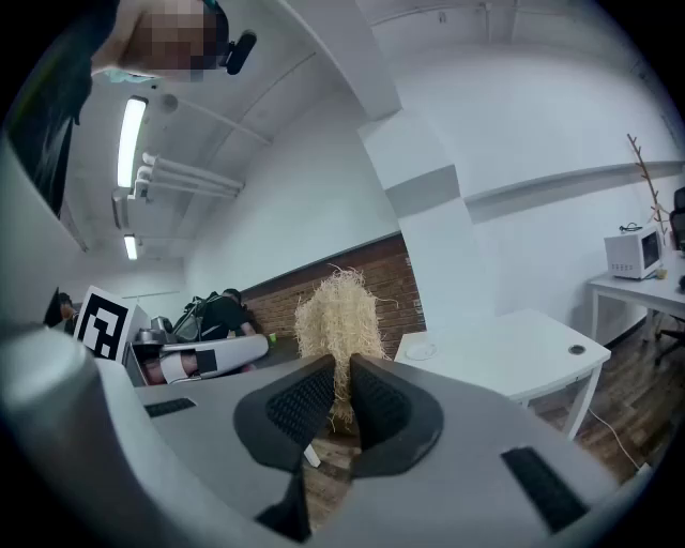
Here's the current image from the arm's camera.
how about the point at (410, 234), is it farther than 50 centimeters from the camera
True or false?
True.
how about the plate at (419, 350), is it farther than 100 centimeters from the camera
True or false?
False.
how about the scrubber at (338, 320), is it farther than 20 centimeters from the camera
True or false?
False.
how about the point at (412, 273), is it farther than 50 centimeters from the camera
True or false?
True.
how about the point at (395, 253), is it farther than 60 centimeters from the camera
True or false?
True.
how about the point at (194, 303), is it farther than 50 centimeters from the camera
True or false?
True.
